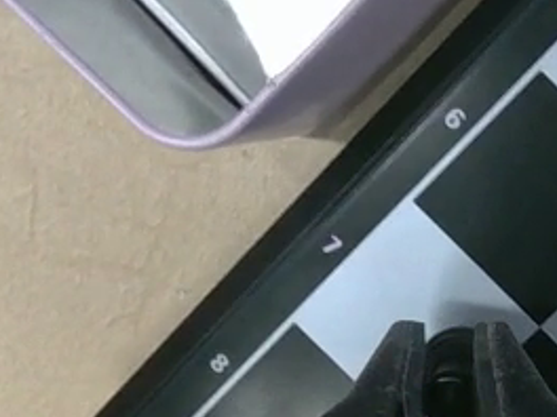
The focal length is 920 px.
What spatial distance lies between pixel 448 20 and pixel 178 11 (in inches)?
2.07

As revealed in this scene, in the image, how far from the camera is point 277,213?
0.184m

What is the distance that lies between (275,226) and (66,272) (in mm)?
54

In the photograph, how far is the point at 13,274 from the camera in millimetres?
204

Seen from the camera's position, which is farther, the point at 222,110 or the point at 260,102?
the point at 222,110

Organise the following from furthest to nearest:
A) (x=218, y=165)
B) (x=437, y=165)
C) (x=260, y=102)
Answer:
(x=218, y=165)
(x=437, y=165)
(x=260, y=102)

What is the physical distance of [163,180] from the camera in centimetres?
19.1

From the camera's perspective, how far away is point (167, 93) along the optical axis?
0.154 metres

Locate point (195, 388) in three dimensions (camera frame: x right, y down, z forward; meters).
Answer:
(-0.015, 0.034, 0.176)

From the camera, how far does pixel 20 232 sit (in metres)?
0.203

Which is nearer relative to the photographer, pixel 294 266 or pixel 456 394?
pixel 456 394

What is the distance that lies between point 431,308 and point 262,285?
31 mm

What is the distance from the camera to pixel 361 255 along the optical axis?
163mm

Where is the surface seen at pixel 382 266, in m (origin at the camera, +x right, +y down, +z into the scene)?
(0.019, 0.010, 0.162)

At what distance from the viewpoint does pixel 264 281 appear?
0.557 feet

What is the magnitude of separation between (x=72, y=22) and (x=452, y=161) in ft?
0.209

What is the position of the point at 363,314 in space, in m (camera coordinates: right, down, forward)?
(0.015, 0.019, 0.164)

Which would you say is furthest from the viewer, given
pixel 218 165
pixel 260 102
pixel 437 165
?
pixel 218 165

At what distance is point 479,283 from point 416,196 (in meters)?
0.019

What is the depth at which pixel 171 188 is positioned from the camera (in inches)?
7.49

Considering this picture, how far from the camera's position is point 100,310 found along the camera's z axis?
199mm

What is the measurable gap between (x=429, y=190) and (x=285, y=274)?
1.21 inches

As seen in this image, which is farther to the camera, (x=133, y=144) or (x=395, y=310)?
(x=133, y=144)
